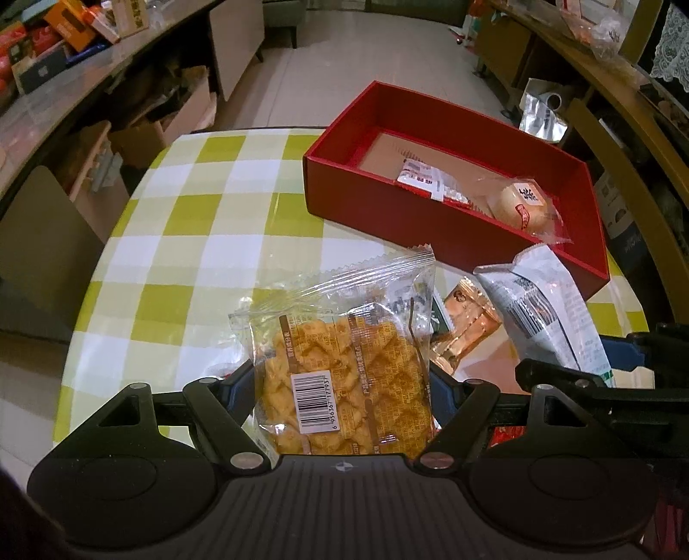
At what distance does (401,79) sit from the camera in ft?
3.246

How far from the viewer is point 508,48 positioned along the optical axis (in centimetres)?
77.0

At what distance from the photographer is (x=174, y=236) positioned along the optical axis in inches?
11.27

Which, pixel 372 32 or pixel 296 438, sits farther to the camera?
pixel 372 32

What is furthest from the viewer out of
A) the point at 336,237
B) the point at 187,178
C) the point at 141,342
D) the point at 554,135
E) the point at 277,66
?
the point at 277,66

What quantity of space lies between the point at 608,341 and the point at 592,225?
0.588 feet

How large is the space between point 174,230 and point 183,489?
298 millimetres

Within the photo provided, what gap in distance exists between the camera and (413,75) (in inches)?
40.23

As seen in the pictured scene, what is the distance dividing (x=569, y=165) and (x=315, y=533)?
0.424 m

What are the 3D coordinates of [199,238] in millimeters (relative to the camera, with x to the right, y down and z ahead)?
(-140, -51, 286)

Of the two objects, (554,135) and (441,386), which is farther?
(554,135)

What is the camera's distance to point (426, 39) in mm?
1304

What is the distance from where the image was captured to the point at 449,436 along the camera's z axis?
0.224 feet

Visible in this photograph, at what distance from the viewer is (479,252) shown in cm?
25.2

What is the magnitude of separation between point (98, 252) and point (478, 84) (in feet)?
4.615

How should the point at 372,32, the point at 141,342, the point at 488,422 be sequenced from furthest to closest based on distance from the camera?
the point at 372,32 → the point at 141,342 → the point at 488,422

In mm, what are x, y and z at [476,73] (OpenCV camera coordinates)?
(590, -973, 1107)

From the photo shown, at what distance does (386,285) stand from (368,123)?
11.51 inches

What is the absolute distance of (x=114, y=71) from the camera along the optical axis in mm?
251

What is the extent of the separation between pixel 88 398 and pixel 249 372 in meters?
0.213

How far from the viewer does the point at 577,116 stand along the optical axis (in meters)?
0.482

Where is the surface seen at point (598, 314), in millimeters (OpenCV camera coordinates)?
(273, 25, 265)

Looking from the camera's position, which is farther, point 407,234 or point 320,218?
point 320,218
